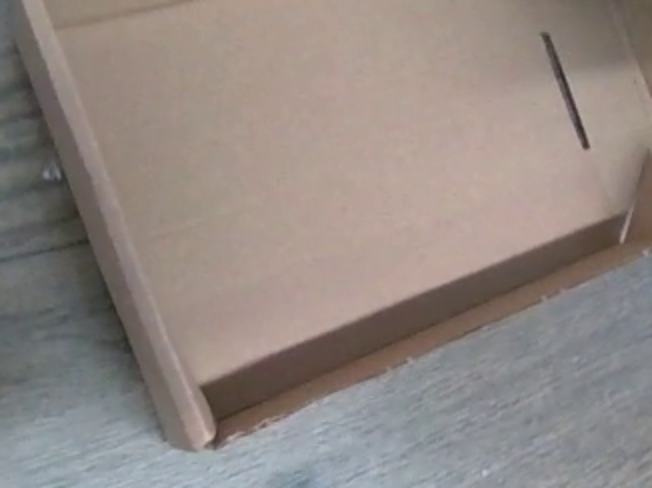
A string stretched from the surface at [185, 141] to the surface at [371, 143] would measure 6.7 centimeters.
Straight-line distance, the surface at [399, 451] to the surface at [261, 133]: 11.6 centimeters.
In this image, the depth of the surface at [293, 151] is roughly 26.4 centimeters.
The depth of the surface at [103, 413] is 22.2 centimeters.
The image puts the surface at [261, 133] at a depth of 26.0 centimeters.
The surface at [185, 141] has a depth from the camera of 24.8 centimeters.
